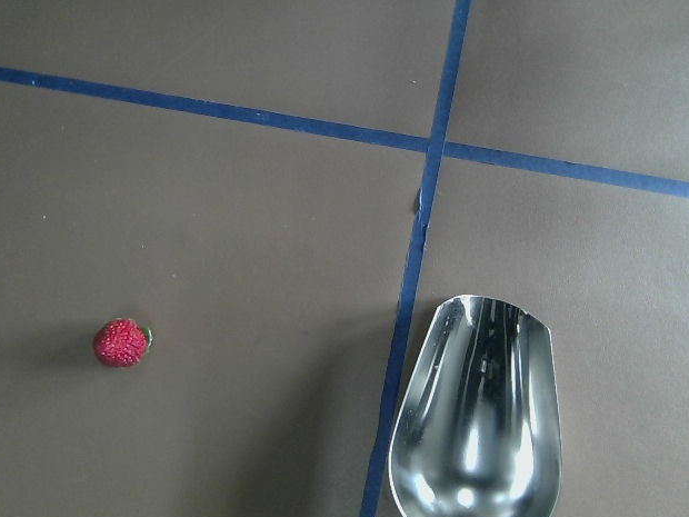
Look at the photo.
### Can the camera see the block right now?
no

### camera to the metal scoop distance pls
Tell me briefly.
It's 311 millimetres away.

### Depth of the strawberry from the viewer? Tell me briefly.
325 millimetres, roughly.

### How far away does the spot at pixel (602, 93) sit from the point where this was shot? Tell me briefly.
About 341 millimetres from the camera.

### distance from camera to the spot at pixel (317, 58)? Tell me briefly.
Estimated at 353 millimetres.

